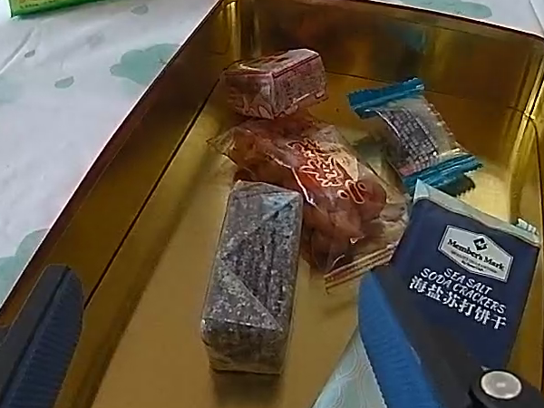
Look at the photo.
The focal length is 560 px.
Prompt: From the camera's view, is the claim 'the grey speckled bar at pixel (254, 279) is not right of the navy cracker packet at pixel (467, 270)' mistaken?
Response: no

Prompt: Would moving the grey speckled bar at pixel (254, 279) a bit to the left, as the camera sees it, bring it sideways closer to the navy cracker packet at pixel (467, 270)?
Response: no

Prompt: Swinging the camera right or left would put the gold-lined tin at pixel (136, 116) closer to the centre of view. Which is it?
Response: left

